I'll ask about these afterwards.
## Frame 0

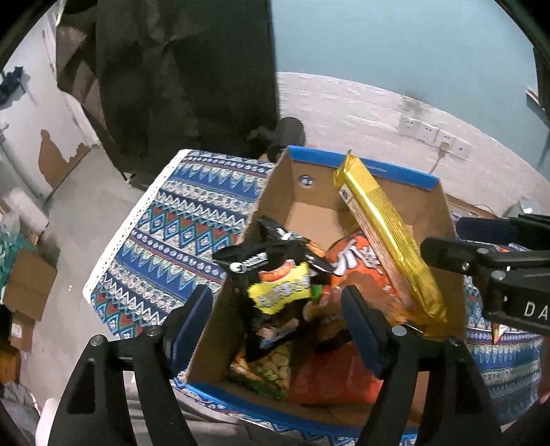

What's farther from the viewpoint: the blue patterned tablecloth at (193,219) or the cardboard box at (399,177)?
the blue patterned tablecloth
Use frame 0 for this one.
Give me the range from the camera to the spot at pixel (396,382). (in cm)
approx. 4.4 centimetres
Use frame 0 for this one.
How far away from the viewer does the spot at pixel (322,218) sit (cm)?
approx. 34.6 centimetres
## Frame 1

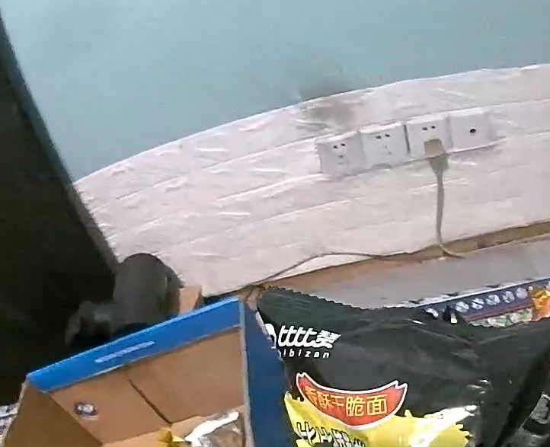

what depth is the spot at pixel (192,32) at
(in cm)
approx. 78.3 centimetres
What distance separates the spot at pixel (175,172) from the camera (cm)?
approx. 93.0 centimetres
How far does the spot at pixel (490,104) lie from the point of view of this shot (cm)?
approx. 82.0 centimetres
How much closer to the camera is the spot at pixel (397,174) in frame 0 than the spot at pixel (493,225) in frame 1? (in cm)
70.8 centimetres
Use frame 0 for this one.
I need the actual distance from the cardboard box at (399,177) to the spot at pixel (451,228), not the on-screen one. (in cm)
approx. 10.3 centimetres
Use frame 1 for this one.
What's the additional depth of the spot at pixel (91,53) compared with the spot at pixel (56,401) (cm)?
approx. 41.4 centimetres
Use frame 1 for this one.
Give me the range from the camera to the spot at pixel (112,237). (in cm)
approx. 101.1 centimetres
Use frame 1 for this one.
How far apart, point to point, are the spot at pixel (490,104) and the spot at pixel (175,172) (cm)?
approx. 62.2 centimetres
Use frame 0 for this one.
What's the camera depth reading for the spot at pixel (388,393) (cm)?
approx. 4.1 centimetres
